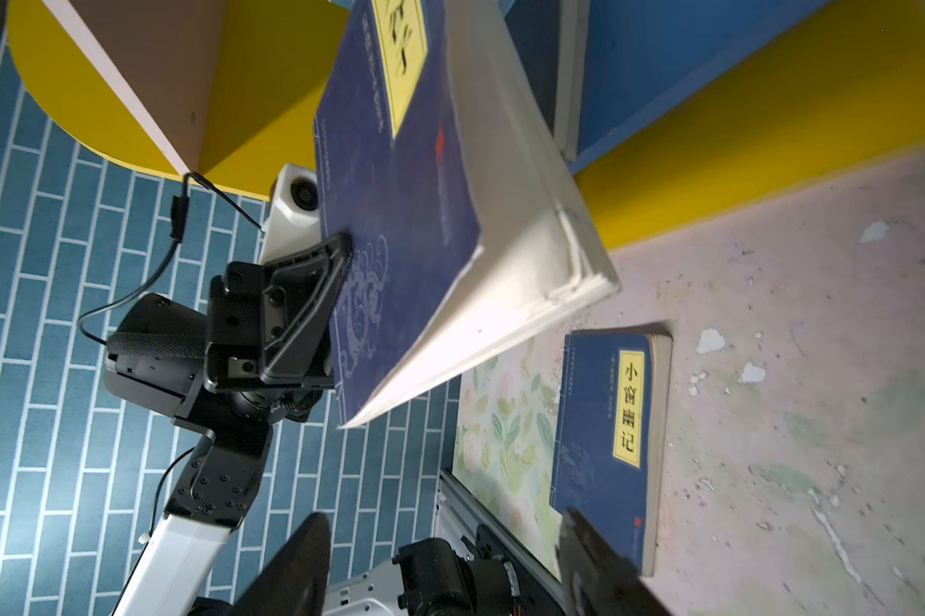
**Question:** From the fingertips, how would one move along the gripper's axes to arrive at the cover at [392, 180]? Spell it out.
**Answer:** left: thirteen millimetres, up: seventy-five millimetres and forward: sixty-five millimetres

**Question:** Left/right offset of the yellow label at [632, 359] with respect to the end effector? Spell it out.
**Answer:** right: one hundred seventy-eight millimetres

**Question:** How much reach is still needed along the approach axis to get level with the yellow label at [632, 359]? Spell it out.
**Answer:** two hundred seven millimetres

